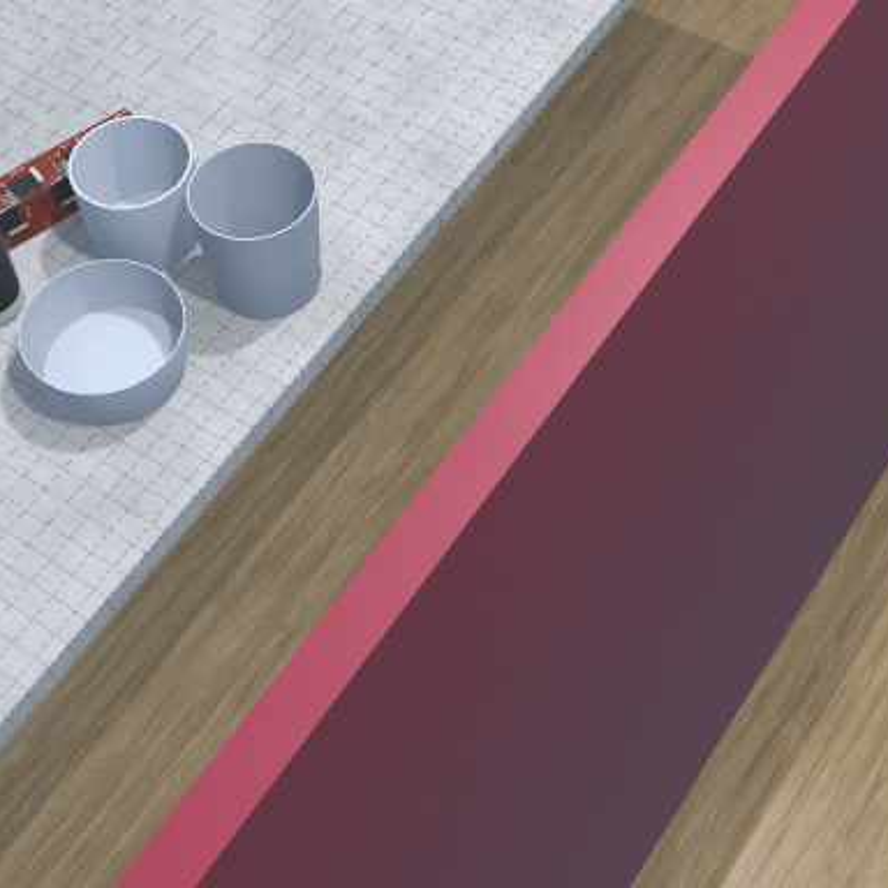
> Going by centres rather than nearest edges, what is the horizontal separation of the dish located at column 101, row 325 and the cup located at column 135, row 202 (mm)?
136 millimetres
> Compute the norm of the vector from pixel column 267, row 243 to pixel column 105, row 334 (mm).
168 millimetres
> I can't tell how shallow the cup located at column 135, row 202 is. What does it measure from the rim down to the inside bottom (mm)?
81 millimetres
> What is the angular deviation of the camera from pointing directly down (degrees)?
33 degrees
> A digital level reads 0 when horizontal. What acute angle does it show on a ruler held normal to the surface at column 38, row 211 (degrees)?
0 degrees
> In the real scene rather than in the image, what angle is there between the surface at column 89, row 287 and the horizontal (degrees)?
82 degrees
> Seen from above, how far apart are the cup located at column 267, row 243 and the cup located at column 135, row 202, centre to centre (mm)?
113 millimetres
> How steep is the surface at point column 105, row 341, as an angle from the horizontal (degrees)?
0 degrees
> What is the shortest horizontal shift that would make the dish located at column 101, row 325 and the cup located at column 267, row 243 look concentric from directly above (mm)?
143 millimetres
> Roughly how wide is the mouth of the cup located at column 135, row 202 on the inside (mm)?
93 millimetres
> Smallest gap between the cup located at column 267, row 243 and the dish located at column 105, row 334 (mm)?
33 millimetres
